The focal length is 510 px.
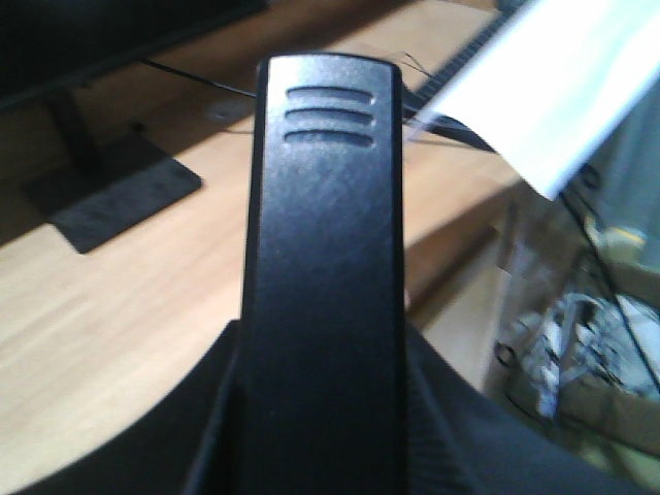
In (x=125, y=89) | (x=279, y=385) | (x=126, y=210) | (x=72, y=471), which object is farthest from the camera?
(x=125, y=89)

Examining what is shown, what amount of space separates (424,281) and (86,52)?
419mm

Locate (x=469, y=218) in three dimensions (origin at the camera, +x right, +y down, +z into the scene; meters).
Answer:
(0.168, -0.007, 0.566)

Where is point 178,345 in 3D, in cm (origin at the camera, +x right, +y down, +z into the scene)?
(-12.6, 11.0, 46.6)

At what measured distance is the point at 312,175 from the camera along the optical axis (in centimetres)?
10.0

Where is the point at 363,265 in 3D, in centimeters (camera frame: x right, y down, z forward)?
(0.9, 0.8, 9.6)

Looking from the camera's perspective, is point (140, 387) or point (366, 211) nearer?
point (366, 211)

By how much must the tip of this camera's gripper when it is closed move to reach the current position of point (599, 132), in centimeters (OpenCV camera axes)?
(16.1, -8.3, 17.5)

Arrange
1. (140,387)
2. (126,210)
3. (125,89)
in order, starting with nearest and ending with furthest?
1. (140,387)
2. (126,210)
3. (125,89)

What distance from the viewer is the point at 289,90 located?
0.11 m

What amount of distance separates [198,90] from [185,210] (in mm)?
317

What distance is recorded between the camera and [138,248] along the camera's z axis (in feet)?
1.90

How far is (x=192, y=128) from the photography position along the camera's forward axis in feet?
2.55

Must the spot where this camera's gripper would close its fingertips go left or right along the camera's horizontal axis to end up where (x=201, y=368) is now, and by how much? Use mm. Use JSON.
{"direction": "left", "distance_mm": 21}

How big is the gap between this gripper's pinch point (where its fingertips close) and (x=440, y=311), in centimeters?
50.7

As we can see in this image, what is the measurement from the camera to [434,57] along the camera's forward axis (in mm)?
864

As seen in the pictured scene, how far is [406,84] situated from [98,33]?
18.15 inches

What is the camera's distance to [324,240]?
0.316ft

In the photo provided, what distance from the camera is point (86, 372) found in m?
0.46

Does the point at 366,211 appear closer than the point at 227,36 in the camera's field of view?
Yes

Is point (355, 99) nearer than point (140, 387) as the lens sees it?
Yes

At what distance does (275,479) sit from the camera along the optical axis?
64mm

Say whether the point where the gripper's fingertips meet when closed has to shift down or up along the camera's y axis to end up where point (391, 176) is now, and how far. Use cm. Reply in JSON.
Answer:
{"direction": "up", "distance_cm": 4.0}

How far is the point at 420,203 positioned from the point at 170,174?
328 mm

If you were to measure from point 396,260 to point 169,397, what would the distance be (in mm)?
46

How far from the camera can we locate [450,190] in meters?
0.60

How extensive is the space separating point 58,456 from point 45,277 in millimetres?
223
